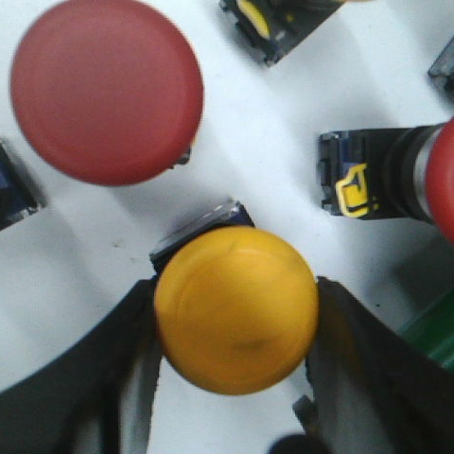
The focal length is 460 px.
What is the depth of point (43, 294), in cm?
16.9
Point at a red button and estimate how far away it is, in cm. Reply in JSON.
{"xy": [107, 82], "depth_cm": 9.2}
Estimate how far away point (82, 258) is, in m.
0.170
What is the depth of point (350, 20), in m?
0.176
